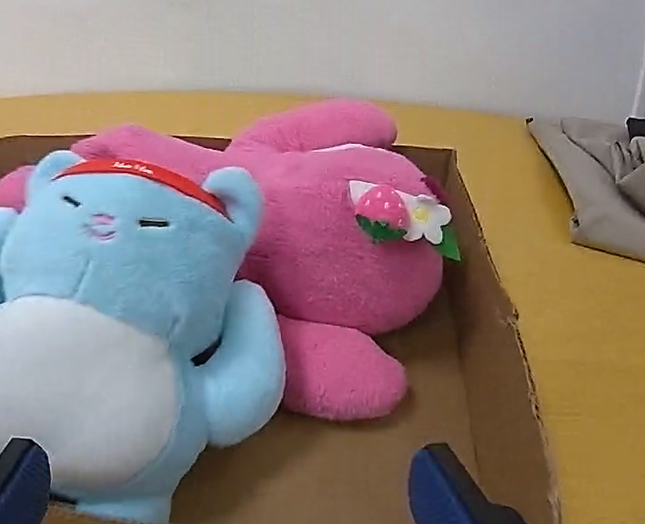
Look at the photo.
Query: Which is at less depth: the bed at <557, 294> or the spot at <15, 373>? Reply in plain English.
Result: I can't tell, because I don't see any bed.
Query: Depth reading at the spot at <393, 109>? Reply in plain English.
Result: 827 mm, roughly.
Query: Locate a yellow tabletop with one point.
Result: <634, 319>
